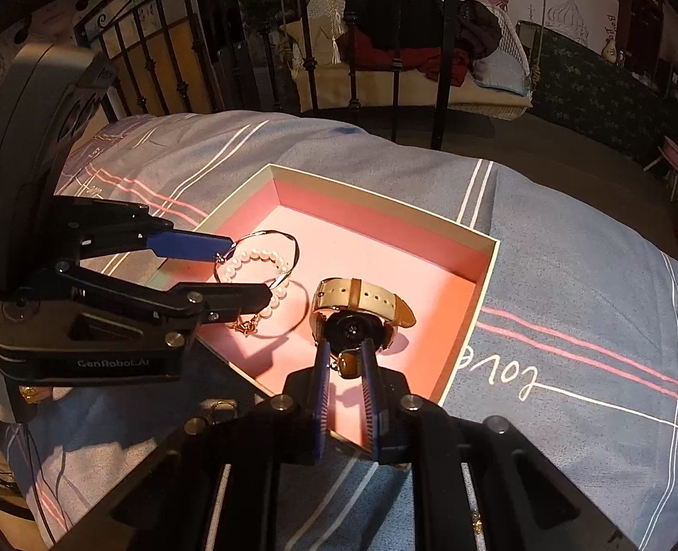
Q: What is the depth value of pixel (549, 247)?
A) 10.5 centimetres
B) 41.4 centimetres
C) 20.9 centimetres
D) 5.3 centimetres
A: C
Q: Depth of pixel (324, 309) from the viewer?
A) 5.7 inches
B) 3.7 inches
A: A
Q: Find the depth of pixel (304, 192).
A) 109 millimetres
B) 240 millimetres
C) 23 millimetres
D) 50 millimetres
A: B
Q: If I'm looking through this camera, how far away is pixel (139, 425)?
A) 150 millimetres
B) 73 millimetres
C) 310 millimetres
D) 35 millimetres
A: A
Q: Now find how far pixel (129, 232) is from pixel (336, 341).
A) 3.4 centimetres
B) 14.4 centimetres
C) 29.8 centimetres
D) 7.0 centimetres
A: B
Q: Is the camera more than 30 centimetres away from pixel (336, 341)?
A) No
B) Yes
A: A
